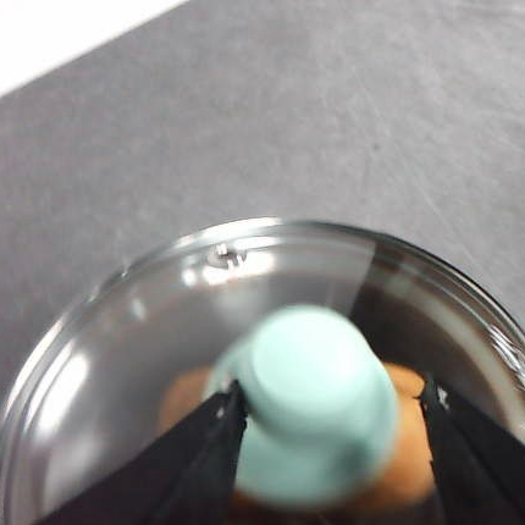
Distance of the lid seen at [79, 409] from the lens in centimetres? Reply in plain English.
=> Approximately 16.9 cm.
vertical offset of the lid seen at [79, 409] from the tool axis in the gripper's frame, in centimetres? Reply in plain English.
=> It's 3.0 cm down.
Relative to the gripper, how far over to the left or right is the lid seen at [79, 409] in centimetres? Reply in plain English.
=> 7.8 cm to the left.
